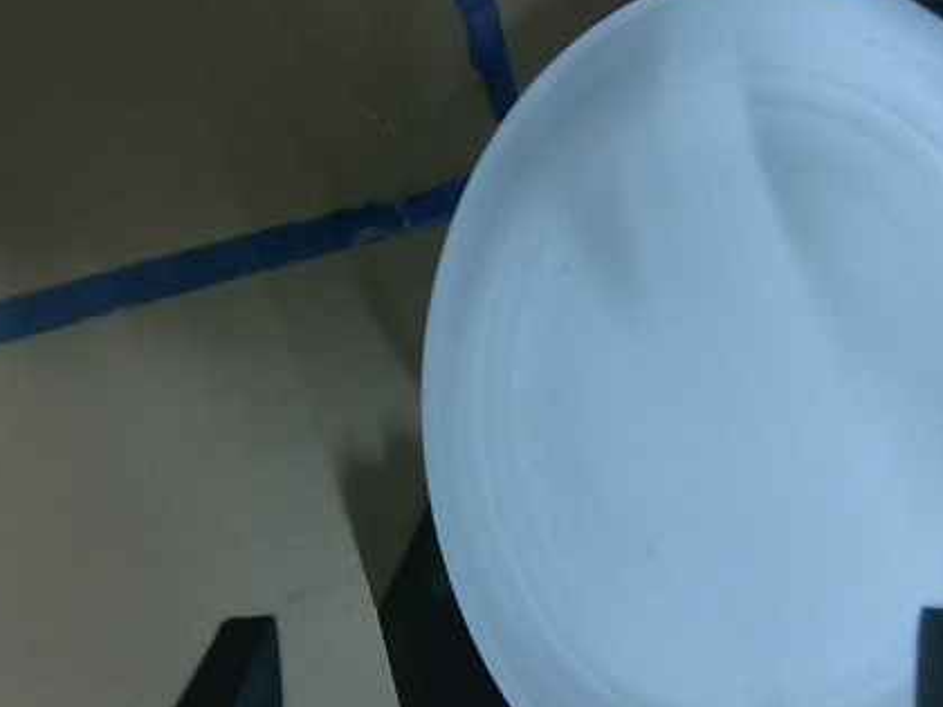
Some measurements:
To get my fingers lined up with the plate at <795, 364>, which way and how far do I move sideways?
right 6.1 cm
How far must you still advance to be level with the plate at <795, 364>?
about 11.2 cm
